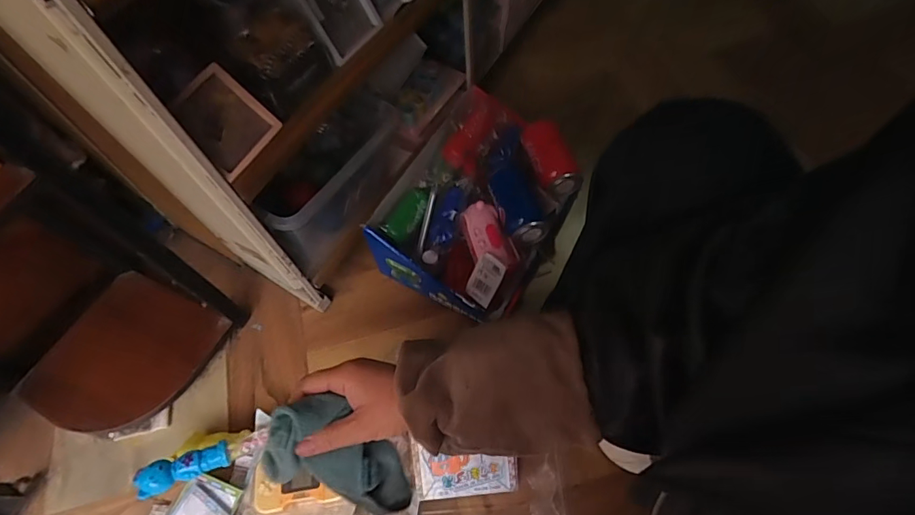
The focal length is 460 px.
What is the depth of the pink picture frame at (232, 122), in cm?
48.8
